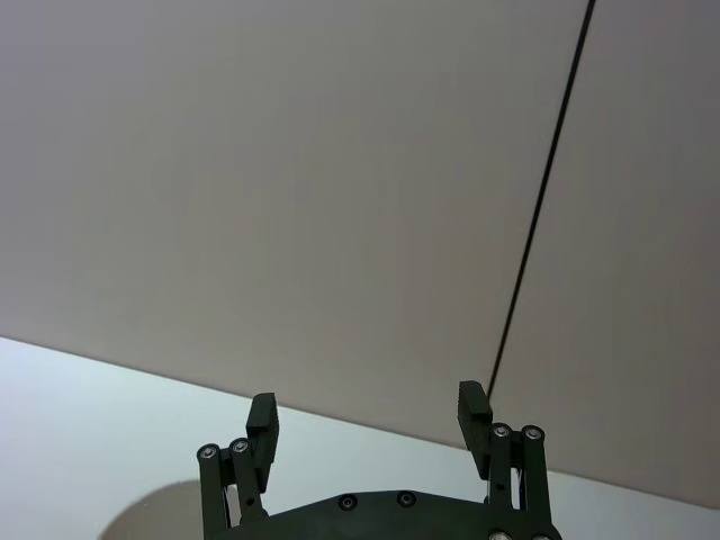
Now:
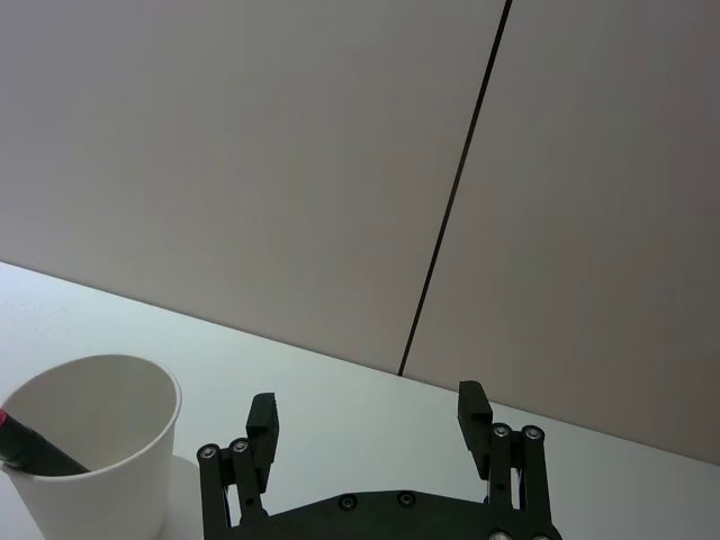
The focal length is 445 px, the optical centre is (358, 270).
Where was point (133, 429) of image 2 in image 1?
out of view
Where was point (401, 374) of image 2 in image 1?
hidden
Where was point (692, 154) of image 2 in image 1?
out of view
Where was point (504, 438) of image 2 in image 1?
on the gripper
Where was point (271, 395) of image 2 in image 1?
on the gripper
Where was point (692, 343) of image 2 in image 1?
out of view
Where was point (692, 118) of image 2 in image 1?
out of view
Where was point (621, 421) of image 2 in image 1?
out of view
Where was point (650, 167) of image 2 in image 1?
out of view
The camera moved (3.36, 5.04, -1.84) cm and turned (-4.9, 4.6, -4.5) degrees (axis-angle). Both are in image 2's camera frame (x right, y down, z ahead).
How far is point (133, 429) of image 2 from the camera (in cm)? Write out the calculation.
In image 1: out of view, so can't triangulate
Estimated depth ≈ 27.9 cm
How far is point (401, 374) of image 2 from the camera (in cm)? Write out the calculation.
In image 1: hidden, so can't triangulate
Estimated depth ≈ 45.4 cm
